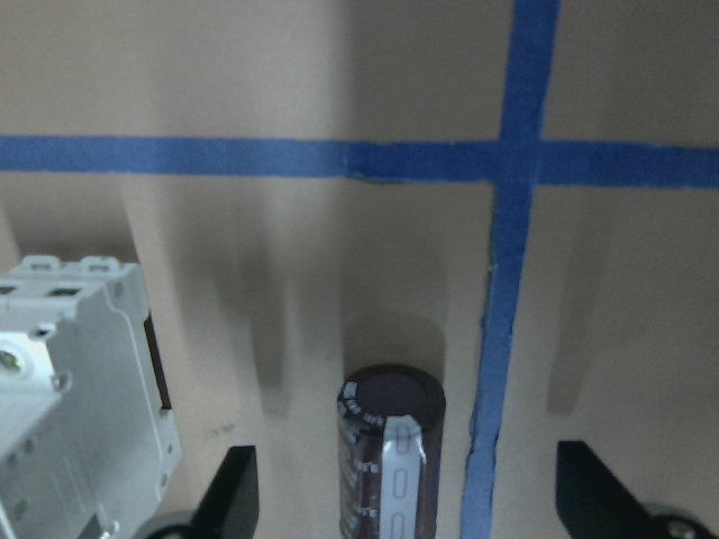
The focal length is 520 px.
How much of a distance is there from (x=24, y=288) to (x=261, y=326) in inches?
2.44

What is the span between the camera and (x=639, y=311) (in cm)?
14.3

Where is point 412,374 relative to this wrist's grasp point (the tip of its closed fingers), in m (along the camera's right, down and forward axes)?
(0.002, -0.027, -0.009)

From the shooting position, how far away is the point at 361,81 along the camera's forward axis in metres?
0.12

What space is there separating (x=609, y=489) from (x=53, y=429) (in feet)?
0.41

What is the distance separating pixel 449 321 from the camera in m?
0.15

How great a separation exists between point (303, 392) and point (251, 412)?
0.02 metres

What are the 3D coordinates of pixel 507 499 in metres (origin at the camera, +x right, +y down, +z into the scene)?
(0.048, 0.078, 0.176)

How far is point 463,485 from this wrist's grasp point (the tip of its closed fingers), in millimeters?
30

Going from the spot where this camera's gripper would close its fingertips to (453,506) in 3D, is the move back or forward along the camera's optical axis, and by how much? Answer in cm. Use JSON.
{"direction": "forward", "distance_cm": 1.9}

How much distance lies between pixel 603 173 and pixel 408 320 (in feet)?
0.21

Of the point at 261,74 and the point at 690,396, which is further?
the point at 690,396

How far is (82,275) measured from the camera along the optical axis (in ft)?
0.46

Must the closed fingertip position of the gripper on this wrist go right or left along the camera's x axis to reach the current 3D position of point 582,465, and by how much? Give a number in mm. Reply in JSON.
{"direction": "right", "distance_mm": 43}

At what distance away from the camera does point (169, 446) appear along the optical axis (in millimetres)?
170

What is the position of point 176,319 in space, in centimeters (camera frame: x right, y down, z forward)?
(-5.7, 1.6, 15.8)

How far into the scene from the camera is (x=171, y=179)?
0.14m

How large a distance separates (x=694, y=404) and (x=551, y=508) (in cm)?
5.8

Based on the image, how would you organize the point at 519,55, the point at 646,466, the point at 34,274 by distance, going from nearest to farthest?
1. the point at 519,55
2. the point at 34,274
3. the point at 646,466

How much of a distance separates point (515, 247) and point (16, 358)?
0.401 feet

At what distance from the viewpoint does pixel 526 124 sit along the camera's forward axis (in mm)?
126

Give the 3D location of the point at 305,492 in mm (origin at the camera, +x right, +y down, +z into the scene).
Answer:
(-21, 79, 183)

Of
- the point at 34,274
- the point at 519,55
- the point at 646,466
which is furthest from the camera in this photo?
the point at 646,466

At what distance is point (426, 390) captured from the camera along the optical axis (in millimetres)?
146

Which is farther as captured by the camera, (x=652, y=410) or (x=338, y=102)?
(x=652, y=410)

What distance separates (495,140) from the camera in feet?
0.42

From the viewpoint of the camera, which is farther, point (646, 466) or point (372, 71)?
point (646, 466)
